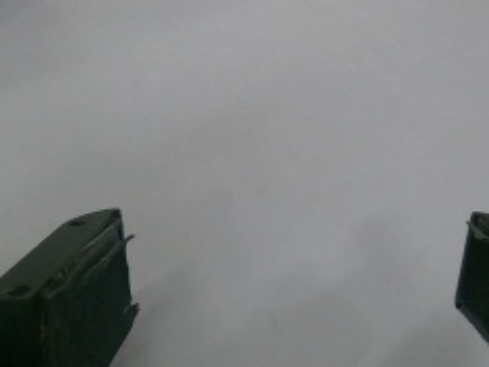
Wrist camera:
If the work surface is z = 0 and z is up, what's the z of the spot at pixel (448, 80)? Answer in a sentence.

Measured up from the work surface, the spot at pixel (448, 80) is at 0.0 inches.

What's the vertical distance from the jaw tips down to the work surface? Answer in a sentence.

The fingertips are 0.8 inches off the work surface.

